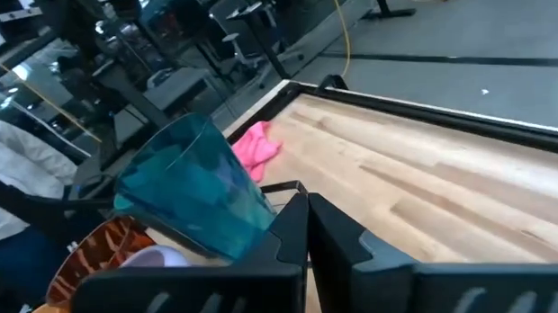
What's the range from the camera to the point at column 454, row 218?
About 15.0 inches
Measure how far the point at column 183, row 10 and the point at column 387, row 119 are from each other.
About 143.2 inches
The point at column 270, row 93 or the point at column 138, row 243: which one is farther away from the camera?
The point at column 270, row 93
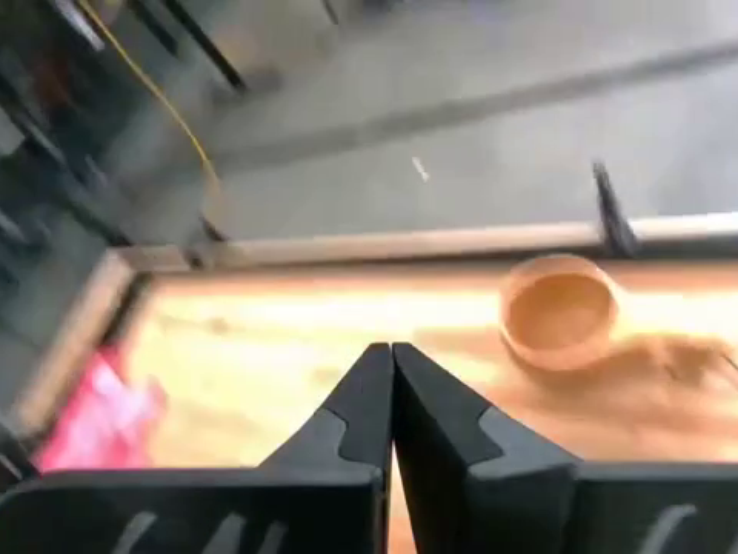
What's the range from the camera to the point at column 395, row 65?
About 105.0 inches
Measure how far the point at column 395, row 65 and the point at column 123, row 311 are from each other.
About 88.8 inches
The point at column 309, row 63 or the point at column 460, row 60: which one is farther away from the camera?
The point at column 309, row 63
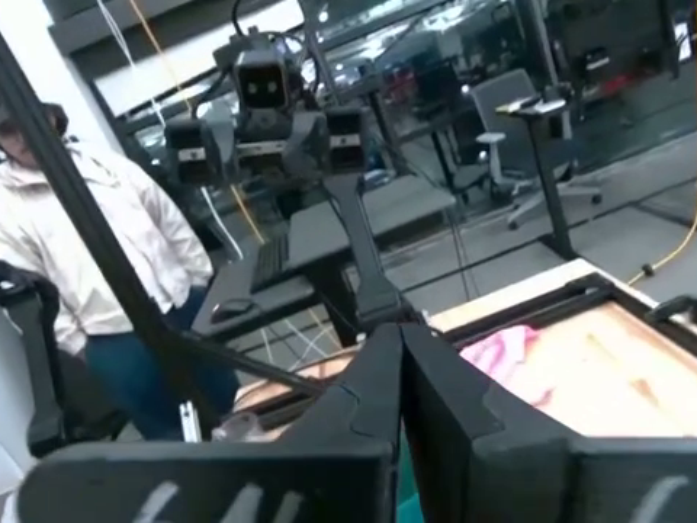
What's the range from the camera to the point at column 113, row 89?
About 144.3 inches
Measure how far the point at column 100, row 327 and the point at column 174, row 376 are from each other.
About 36.2 inches
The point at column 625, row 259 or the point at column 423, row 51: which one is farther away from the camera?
The point at column 423, row 51
